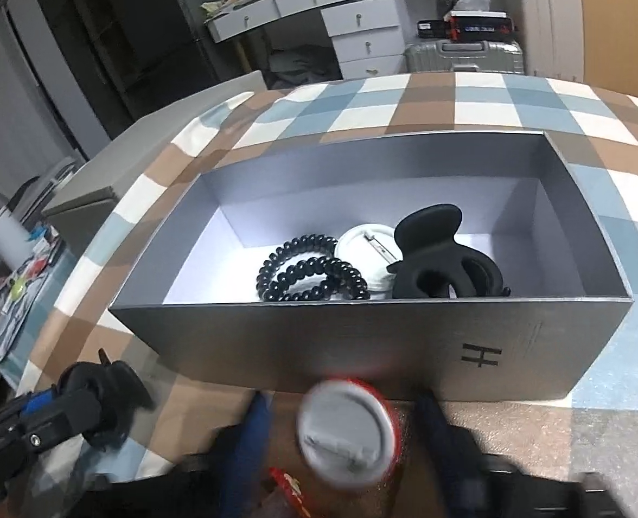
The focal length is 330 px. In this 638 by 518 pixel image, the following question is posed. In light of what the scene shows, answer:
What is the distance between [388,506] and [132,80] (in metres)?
2.581

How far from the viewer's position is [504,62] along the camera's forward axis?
969 millimetres

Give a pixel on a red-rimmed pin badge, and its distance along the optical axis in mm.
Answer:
(346, 442), 102 mm

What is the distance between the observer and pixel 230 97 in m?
0.482

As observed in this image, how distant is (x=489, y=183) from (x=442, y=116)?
0.183 metres

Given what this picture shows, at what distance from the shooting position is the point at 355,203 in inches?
6.88

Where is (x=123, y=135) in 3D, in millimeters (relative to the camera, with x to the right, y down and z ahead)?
(-448, -298, 638)

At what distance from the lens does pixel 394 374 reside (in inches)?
4.12

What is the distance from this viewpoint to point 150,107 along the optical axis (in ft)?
6.473

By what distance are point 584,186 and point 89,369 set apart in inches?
12.35

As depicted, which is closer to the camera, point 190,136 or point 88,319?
point 88,319

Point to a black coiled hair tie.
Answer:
(306,274)

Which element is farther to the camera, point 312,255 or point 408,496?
point 312,255

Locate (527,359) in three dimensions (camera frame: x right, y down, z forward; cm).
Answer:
(6.2, 2.8, 8.3)

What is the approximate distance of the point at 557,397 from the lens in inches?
3.81

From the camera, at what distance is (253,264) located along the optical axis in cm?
20.5

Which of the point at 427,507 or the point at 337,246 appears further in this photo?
the point at 337,246

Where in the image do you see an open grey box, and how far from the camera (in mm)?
(447, 352), 89 mm

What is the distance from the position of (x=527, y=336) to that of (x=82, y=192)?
551 mm

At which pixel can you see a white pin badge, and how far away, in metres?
(363,255), 0.169 metres

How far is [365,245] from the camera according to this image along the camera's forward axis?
17.2 centimetres
